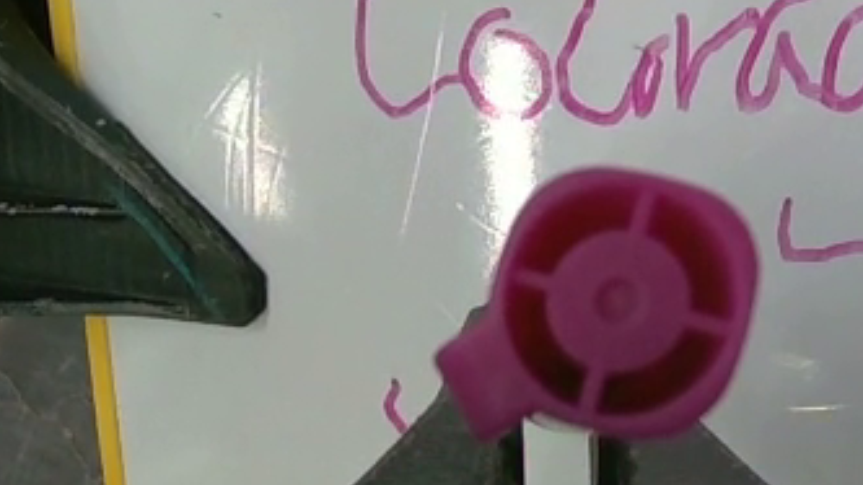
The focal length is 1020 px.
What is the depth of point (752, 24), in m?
0.179
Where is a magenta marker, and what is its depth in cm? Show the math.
Pixel: (615, 325)
Edges: (597, 169), (597, 431)
Apparent size = 431 − 169 = 262 px
Actual size ≈ 1.8 cm
Depth = focal length × actual size / apparent size = 1020 × 1.8 / 262 = 7.0 cm
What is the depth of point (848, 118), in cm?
17.7
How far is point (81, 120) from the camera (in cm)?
21.8
